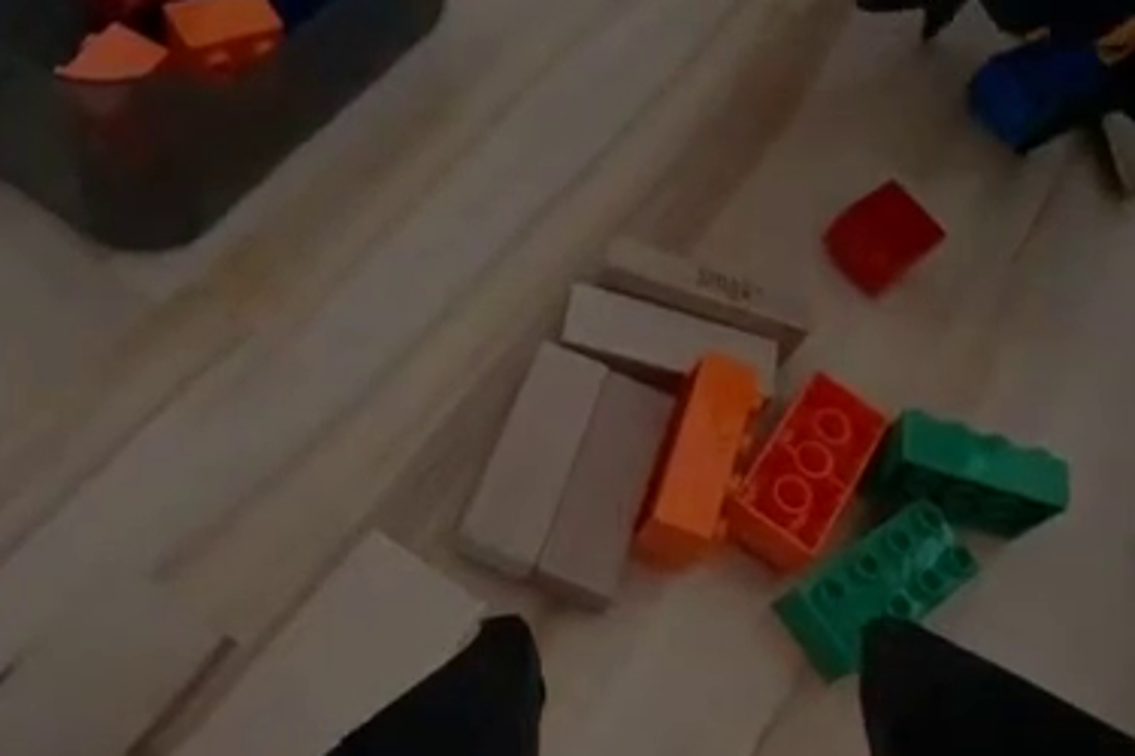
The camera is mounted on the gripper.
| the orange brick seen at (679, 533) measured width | 2.2 cm |
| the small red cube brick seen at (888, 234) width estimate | 3.9 cm |
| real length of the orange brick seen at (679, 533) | 7.1 cm |
